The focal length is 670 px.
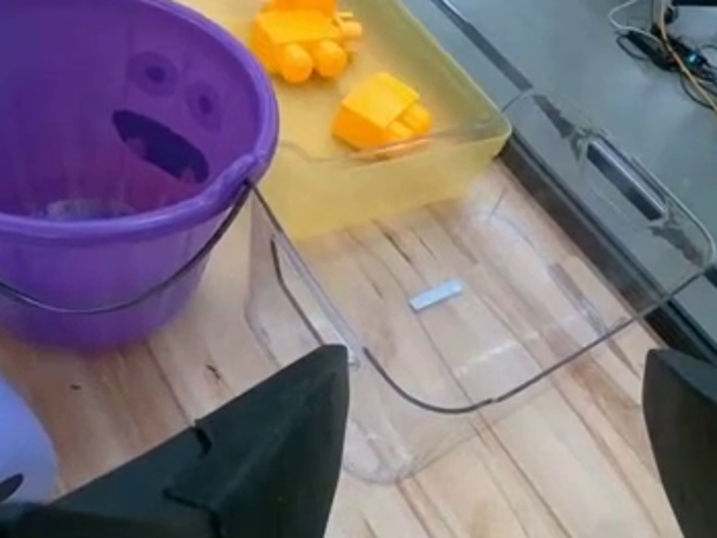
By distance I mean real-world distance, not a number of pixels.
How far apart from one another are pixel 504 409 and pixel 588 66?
8.166 feet

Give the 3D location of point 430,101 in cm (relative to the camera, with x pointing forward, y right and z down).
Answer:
(54.4, 6.0, -13.7)

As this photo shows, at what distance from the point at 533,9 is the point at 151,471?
3.035 metres

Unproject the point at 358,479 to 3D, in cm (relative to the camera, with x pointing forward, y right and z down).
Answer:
(35.9, 0.1, 11.2)

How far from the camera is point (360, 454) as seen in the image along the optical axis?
36.6 centimetres

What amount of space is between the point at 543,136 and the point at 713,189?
2.109 metres

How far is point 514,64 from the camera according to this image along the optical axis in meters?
2.436

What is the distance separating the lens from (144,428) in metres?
0.350

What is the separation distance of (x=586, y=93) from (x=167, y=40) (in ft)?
7.749

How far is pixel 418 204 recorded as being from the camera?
501mm

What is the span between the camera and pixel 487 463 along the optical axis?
0.383m

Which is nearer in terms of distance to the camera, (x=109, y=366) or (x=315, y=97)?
(x=109, y=366)

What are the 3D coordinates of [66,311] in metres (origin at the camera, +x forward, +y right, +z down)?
(0.294, -0.120, 0.017)

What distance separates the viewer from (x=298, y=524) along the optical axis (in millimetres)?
83

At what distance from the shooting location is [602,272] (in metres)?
0.508

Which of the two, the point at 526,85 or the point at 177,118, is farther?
the point at 526,85

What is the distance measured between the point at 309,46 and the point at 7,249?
34.5cm

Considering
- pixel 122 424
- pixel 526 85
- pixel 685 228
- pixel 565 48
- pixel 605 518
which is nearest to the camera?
pixel 122 424

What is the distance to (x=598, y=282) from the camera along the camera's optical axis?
0.502m

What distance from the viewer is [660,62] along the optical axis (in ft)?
9.100

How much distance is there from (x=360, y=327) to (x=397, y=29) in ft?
0.911

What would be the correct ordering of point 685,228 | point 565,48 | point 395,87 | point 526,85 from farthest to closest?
1. point 565,48
2. point 526,85
3. point 395,87
4. point 685,228
